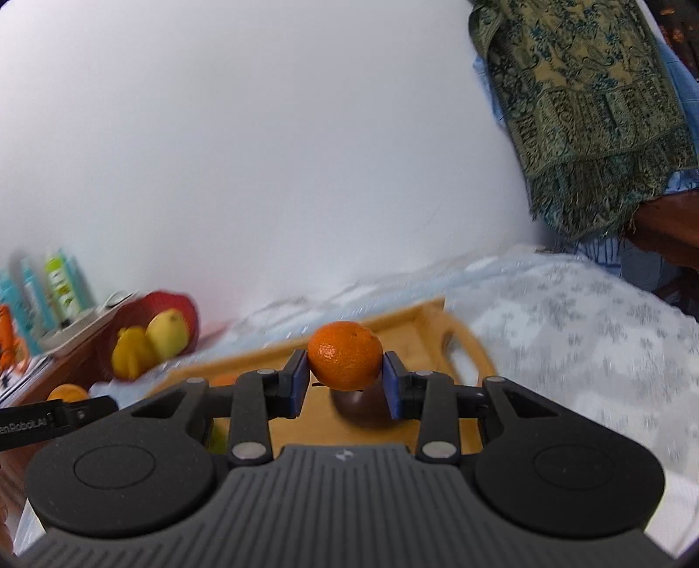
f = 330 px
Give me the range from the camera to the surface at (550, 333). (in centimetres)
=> 28.2
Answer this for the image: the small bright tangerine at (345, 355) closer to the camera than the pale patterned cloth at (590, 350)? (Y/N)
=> Y
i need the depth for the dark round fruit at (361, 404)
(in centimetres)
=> 22.0
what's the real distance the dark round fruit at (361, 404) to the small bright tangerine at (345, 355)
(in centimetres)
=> 10.7
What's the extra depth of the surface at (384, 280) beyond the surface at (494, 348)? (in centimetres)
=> 34.4
